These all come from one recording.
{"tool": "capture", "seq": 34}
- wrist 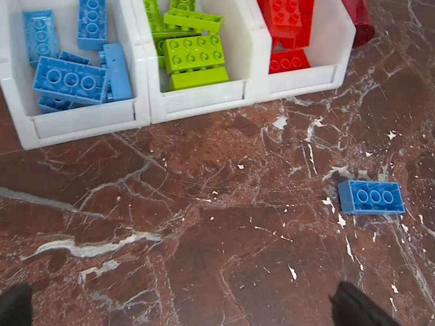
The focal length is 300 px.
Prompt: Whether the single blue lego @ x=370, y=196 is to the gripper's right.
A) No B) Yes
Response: B) Yes

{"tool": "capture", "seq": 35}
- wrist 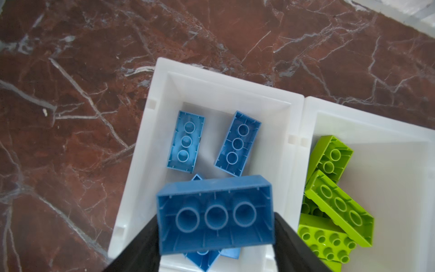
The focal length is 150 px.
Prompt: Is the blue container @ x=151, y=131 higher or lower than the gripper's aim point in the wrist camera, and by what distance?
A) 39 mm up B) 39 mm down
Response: A) 39 mm up

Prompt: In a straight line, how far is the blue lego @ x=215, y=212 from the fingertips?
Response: 9 mm

